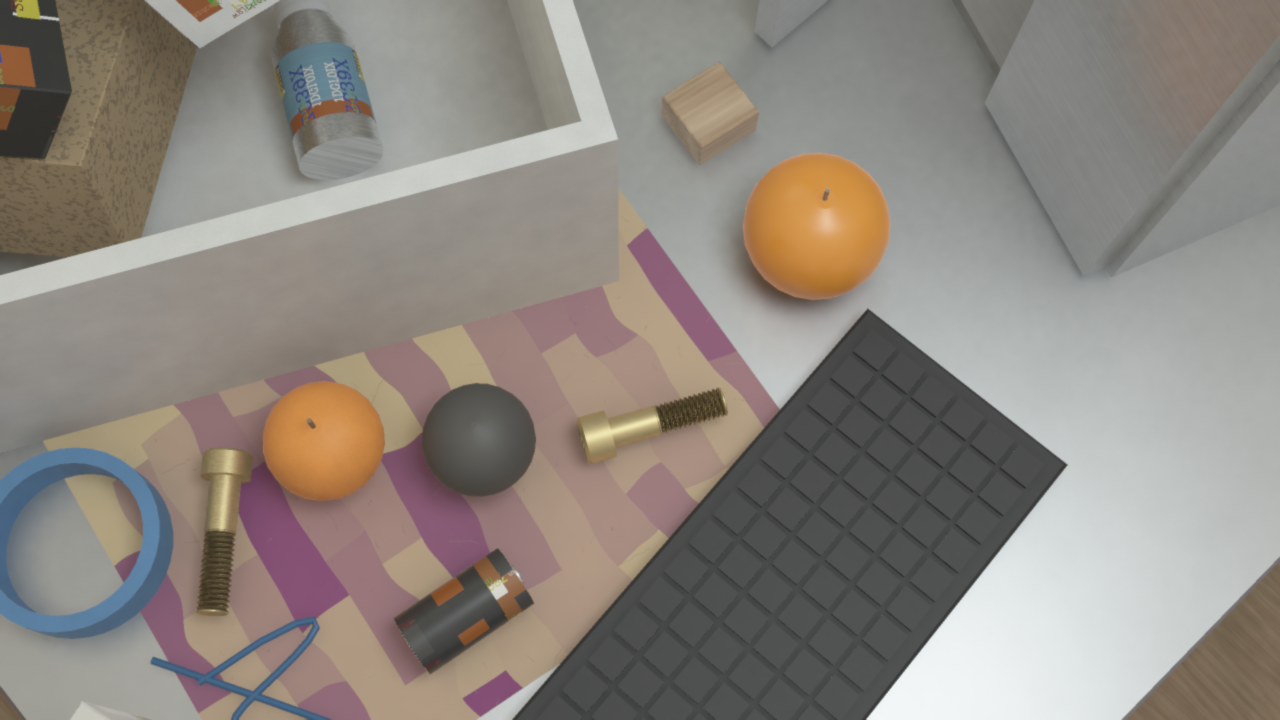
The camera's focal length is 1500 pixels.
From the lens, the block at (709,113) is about 31.9 inches away.
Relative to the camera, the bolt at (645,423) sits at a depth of 29.9 inches.
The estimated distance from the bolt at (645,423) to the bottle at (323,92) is 9.5 inches.
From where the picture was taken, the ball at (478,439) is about 28.3 inches away.
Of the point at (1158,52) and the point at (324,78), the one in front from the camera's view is the point at (1158,52).
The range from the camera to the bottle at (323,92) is 30.9 inches.
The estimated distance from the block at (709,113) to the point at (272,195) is 9.5 inches.
